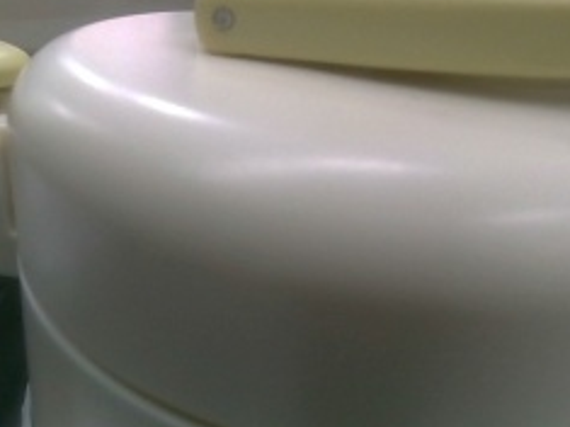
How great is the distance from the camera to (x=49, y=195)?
0.05m

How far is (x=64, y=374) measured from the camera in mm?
58

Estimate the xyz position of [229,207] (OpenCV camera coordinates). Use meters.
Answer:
(-0.005, 0.000, 0.043)

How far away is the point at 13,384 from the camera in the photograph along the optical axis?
72 millimetres

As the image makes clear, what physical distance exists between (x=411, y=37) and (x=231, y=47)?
0.069ft

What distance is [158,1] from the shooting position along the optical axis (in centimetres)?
144.3

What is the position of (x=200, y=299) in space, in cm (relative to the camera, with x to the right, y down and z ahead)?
(-0.7, 0.7, 4.5)

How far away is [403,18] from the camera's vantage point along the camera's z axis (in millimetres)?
56

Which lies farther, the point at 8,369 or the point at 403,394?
the point at 8,369

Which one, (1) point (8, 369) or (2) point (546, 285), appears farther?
(1) point (8, 369)

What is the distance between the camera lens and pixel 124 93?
0.05 meters

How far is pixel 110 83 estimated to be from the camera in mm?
52

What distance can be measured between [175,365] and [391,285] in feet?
0.07

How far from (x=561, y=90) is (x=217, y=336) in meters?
0.04

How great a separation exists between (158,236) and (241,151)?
10 mm

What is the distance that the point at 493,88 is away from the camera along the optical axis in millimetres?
59

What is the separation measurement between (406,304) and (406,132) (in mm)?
16

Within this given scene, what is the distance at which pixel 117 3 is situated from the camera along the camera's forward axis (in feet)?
4.51

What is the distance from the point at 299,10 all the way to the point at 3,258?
49mm

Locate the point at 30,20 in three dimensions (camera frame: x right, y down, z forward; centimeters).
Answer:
(-63.5, -48.1, 125.8)

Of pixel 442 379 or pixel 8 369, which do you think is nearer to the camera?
pixel 442 379
